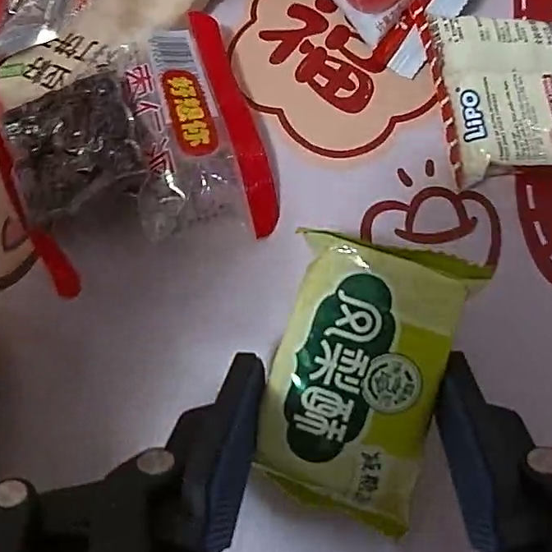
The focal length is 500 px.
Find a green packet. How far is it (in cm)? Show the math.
Location: (367, 342)
Opposite edges: (279, 348), (435, 400)
Size in the image = sqrt((435 - 279)^2 + (400 - 348)^2) = 164 px
Actual size ≈ 3.5 cm
Depth = focal length * actual size / size in the image = 500 * 3.5 / 164 = 10.7 cm
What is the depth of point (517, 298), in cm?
14.8
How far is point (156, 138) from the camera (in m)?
0.14
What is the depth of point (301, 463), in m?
0.10
